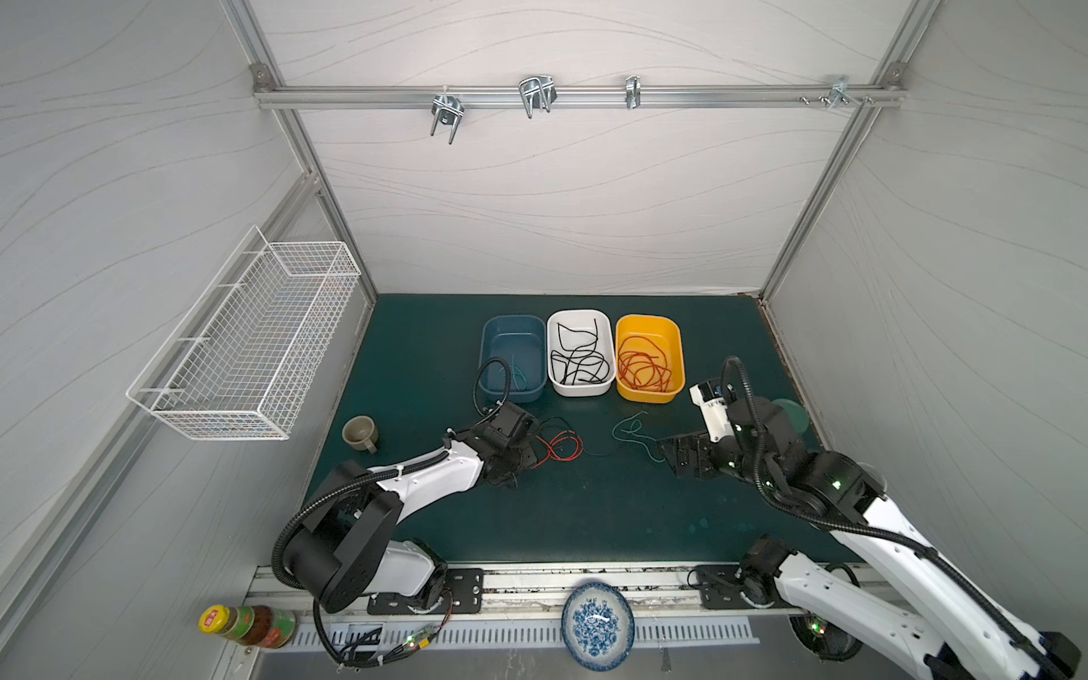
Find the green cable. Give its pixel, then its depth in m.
(638, 443), 0.932 m
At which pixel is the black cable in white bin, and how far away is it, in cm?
(578, 360), 106.9 cm
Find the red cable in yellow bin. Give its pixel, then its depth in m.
(643, 365), 1.070 m
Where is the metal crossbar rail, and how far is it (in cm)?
(447, 100), 79.0 cm
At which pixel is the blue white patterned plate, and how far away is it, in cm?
(598, 621), 71.2 cm
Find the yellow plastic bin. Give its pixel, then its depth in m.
(650, 349), 1.113 m
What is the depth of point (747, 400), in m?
0.500
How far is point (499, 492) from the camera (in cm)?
87.0
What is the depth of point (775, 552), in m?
0.666
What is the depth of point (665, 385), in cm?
101.9
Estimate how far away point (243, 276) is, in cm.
70.8
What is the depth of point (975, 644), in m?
0.414
